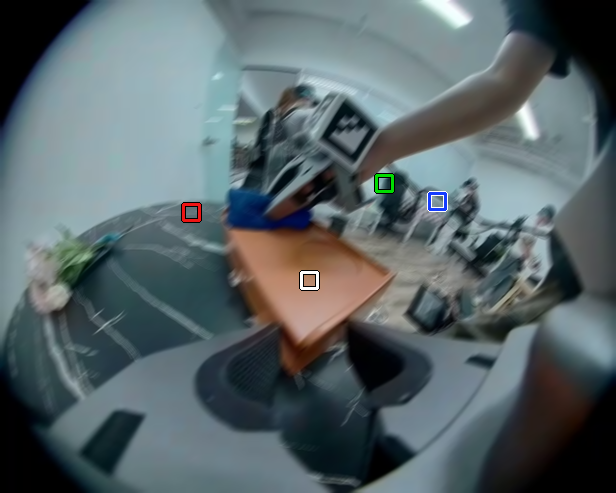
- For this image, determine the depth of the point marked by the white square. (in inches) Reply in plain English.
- The distance from the camera to the point marked by the white square is 5.5 in.
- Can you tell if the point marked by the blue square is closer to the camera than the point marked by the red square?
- No.
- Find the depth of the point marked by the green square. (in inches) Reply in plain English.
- The depth of the point marked by the green square is 98.0 in.
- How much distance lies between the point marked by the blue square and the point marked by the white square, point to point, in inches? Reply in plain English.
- Measured point to point, the point marked by the blue square and the point marked by the white square are 155.5 in apart.
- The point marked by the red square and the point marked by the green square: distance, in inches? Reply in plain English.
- The straight-line distance between the point marked by the red square and the point marked by the green square is 118.6 in.
